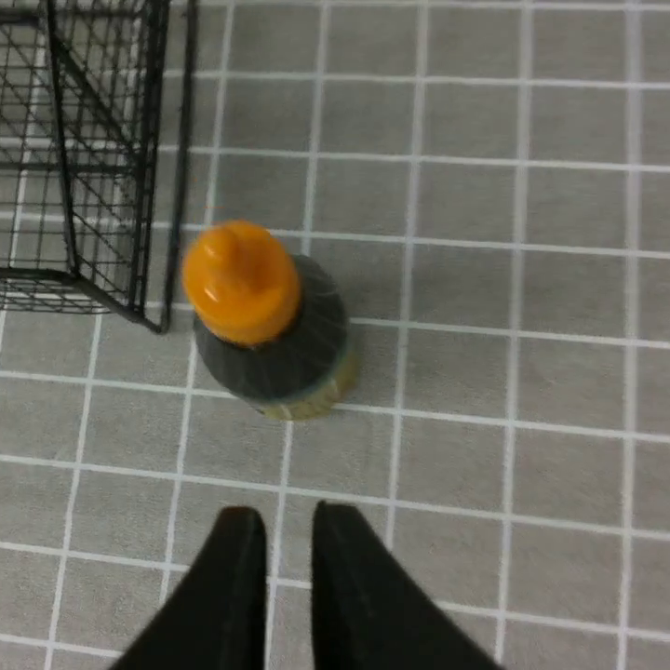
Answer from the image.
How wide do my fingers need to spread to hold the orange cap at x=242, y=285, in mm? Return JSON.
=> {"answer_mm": 30}
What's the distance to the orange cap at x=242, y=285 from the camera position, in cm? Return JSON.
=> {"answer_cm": 22.5}
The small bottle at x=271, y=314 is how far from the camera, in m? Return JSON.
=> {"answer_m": 0.233}
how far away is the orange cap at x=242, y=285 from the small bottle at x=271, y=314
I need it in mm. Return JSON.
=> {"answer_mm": 14}
